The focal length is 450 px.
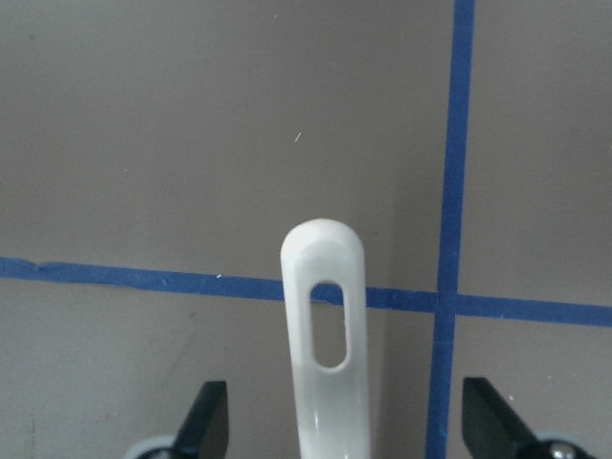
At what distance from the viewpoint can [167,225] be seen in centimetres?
21.7

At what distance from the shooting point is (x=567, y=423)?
0.212m

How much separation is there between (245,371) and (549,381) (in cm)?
14.5

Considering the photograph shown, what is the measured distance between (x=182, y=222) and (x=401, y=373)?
0.126 metres

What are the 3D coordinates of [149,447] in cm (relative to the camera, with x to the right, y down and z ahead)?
(-7.4, 10.4, 21.4)

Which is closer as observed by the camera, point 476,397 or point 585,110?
point 476,397

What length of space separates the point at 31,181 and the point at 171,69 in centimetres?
8.6

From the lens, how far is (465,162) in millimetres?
216

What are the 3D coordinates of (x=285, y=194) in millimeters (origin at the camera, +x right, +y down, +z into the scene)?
(-10, -17, 216)

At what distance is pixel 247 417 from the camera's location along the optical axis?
0.214m

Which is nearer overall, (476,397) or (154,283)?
(476,397)

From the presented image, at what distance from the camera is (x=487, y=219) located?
0.705ft

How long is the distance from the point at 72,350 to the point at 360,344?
0.137 m

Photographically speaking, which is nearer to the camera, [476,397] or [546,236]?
[476,397]

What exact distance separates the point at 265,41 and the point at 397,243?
4.55 inches

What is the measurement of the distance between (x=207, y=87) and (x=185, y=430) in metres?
0.158

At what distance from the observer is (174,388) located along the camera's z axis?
0.215 meters

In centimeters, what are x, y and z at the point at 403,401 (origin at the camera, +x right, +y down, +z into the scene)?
(4.6, 8.2, 21.3)

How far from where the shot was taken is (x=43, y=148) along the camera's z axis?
21.8 centimetres

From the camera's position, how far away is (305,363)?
21.4 centimetres

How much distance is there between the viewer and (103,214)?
21.7cm
